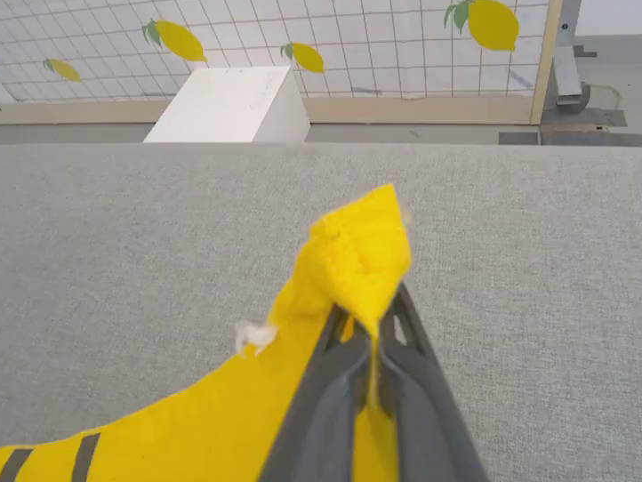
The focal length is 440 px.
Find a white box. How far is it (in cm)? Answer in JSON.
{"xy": [228, 106], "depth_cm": 80.8}
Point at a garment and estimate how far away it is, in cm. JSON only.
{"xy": [144, 477], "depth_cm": 20.2}
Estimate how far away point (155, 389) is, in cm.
24.5
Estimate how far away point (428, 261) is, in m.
0.269
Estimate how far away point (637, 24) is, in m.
0.802
